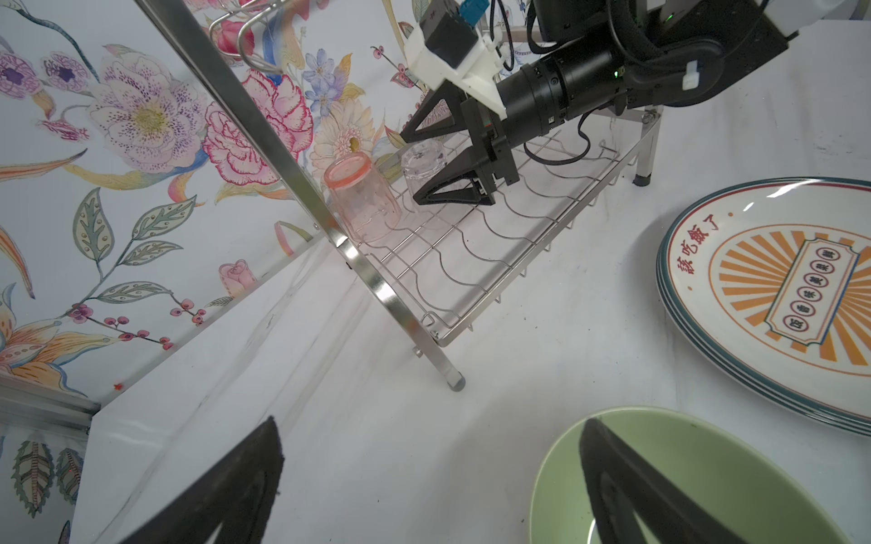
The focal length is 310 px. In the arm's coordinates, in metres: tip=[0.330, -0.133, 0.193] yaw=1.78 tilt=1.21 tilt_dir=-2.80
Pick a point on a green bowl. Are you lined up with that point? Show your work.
Green bowl: pixel (724, 474)
Where the gripper would land, going straight down: (509, 506)
Gap right in the picture ≈ 0.111 m
Gap up in the picture ≈ 0.000 m
Picture right, in the arm's axes = (cos(yaw), sin(yaw)) = (cos(1.78), sin(1.78)) = (-0.208, 0.978)
Picture up, in the arm's axes = (-sin(yaw), cos(yaw)) = (-0.978, -0.208)
Move = gap right · picture right + gap up · picture up = 0.111 · (-0.208, 0.978) + 0.000 · (-0.978, -0.208) = (-0.023, 0.109) m
Goal = tip + move = (0.330, -0.133) + (-0.023, 0.109) = (0.307, -0.024) m
Length of the move = √((-0.023)² + 0.109²) = 0.111 m
Lined up (within 0.02 m)? 0.111 ≥ 0.02, so no
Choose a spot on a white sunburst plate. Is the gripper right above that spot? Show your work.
White sunburst plate: pixel (763, 261)
Where the gripper would land, going straight down: (509, 506)
Gap right in the picture ≈ 0.237 m
Gap up in the picture ≈ 0.142 m
Picture right, in the arm's axes = (cos(yaw), sin(yaw)) = (cos(1.78), sin(1.78)) = (-0.208, 0.978)
Picture up, in the arm's axes = (-sin(yaw), cos(yaw)) = (-0.978, -0.208)
Move = gap right · picture right + gap up · picture up = 0.237 · (-0.208, 0.978) + 0.142 · (-0.978, -0.208) = (-0.188, 0.202) m
Goal = tip + move = (0.330, -0.133) + (-0.188, 0.202) = (0.142, 0.069) m
Length of the move = √((-0.188)² + 0.202²) = 0.276 m
Lined up (within 0.02 m)? 0.276 ≥ 0.02, so no
